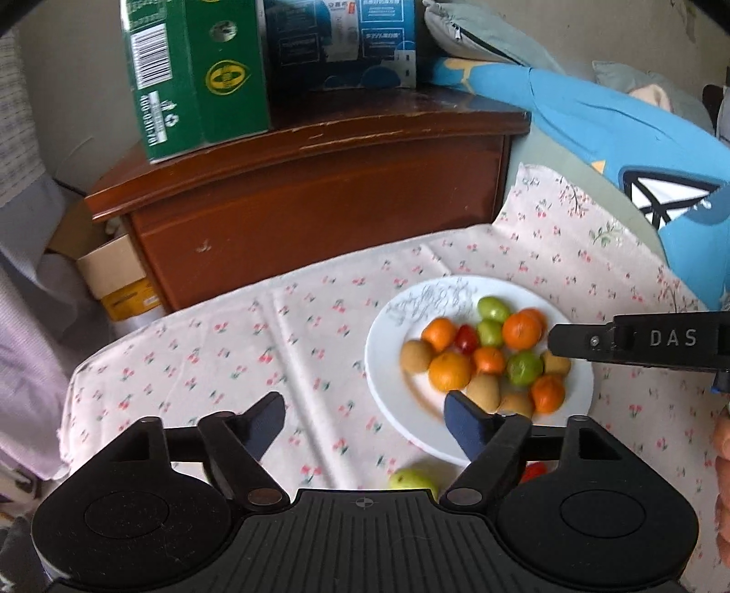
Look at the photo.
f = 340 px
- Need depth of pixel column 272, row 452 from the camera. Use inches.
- 9 in
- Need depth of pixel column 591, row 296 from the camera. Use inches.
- 13 in
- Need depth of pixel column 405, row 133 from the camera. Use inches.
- 12 in
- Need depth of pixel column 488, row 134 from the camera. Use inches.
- 13 in
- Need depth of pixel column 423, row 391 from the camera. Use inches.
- 10 in
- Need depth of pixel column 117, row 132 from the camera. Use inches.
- 19 in
